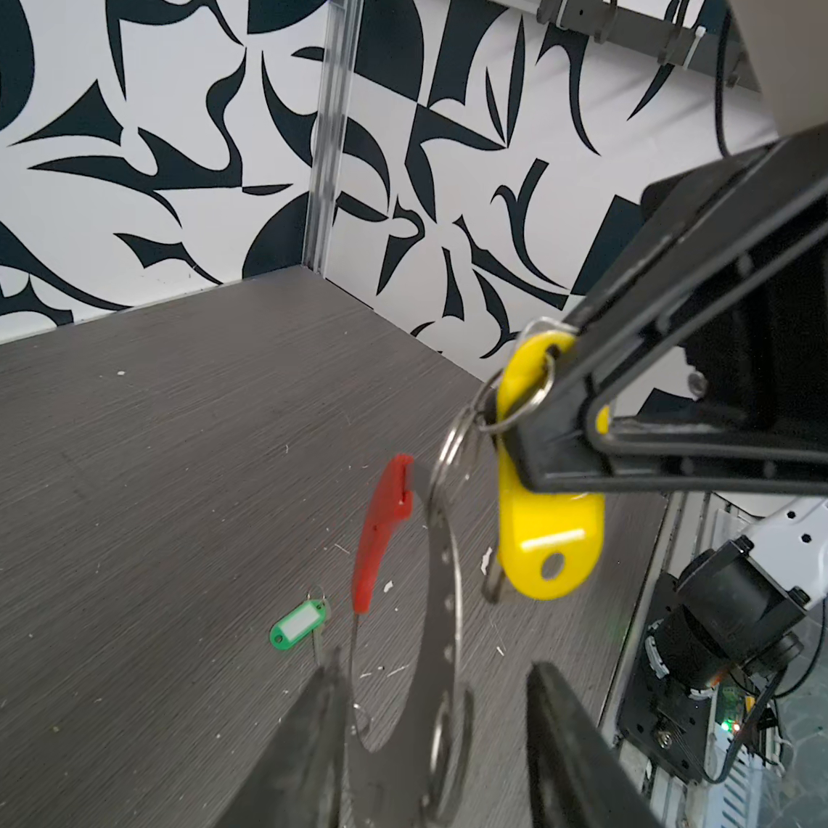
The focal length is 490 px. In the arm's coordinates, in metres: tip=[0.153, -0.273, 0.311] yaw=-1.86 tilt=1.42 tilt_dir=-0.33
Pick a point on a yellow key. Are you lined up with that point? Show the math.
Yellow key: pixel (547, 543)
Going straight down, the gripper lands: below the picture
Error right in the picture ≈ 0.015 m
Error up in the picture ≈ 0.015 m
Picture right, in the arm's axes = (cos(yaw), sin(yaw)) = (cos(-1.86), sin(-1.86)) = (-0.285, -0.958)
Picture up, in the arm's axes = (-sin(yaw), cos(yaw)) = (0.958, -0.285)
Move = error right × picture right + error up × picture up = 0.015 × (-0.285, -0.958) + 0.015 × (0.958, -0.285) = (0.010, -0.019) m
New position = tip + move = (0.153, -0.273) + (0.010, -0.019) = (0.163, -0.292) m
Length of the move = √(0.010² + (-0.019)²) = 0.021 m
Lined up (within 0.02 m)? 0.021 ≥ 0.02, so no
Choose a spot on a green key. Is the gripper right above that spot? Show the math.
Green key: pixel (299, 625)
Going straight down, the gripper lands: below the picture
Error right in the picture ≈ -0.033 m
Error up in the picture ≈ 0.186 m
Picture right, in the arm's axes = (cos(yaw), sin(yaw)) = (cos(-1.86), sin(-1.86)) = (-0.285, -0.958)
Picture up, in the arm's axes = (-sin(yaw), cos(yaw)) = (0.958, -0.285)
Move = error right × picture right + error up × picture up = -0.033 × (-0.285, -0.958) + 0.186 × (0.958, -0.285) = (0.188, -0.021) m
New position = tip + move = (0.153, -0.273) + (0.188, -0.021) = (0.341, -0.294) m
Length of the move = √(0.188² + (-0.021)²) = 0.189 m
Lined up (within 0.02 m)? 0.189 ≥ 0.02, so no
